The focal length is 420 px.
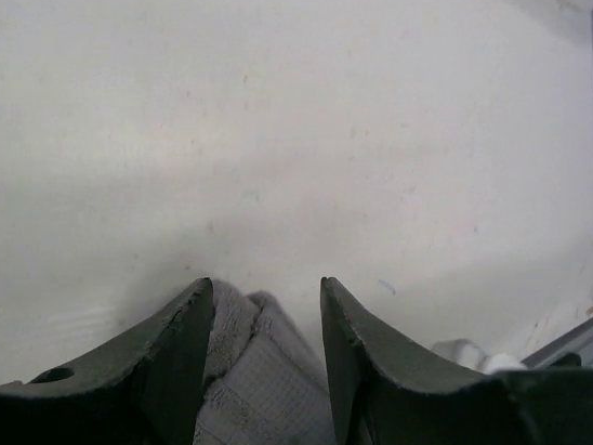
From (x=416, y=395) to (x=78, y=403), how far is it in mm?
39

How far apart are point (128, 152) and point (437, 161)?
281mm

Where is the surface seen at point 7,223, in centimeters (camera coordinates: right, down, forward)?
(-15.0, 0.1, 21.5)

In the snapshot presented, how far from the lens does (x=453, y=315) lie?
0.42 m

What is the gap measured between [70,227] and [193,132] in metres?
0.09

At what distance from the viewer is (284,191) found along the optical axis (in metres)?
0.31

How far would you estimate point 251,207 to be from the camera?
11.53 inches

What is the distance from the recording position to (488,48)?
44.6cm

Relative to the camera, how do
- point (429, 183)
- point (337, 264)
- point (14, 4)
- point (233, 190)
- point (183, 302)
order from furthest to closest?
point (429, 183) → point (337, 264) → point (233, 190) → point (14, 4) → point (183, 302)

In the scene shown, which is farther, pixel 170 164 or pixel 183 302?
pixel 170 164

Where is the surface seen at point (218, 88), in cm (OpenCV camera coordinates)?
(-5.2, -8.9, 27.8)

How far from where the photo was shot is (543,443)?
31 mm

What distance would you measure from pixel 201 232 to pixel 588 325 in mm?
572

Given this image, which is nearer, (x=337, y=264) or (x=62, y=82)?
(x=62, y=82)

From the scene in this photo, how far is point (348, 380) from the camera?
0.09 meters

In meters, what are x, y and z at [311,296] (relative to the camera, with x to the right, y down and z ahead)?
(0.011, 0.056, 0.322)

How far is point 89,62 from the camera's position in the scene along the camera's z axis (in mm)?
234

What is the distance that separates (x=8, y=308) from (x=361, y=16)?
1.066 ft

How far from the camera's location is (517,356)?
0.48 meters

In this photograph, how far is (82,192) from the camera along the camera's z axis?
0.23 meters

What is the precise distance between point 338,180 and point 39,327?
22.3 centimetres

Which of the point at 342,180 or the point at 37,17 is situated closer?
the point at 37,17

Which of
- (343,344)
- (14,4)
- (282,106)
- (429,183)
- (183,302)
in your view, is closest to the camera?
(343,344)
